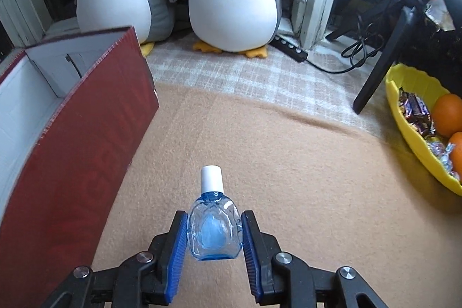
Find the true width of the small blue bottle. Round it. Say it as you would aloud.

Three centimetres

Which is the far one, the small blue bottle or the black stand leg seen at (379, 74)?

The black stand leg

